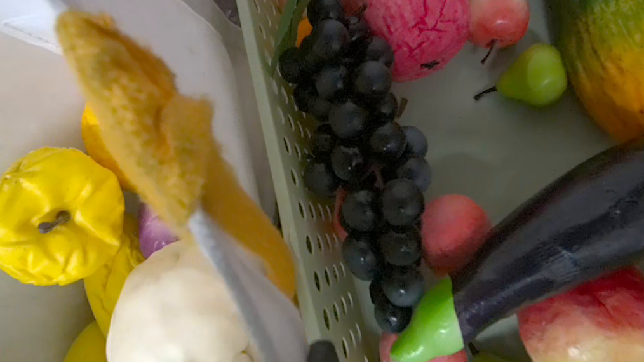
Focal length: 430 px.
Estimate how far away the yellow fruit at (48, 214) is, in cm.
19.6
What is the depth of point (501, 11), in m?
0.23
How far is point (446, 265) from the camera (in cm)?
20.4
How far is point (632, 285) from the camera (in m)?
0.18
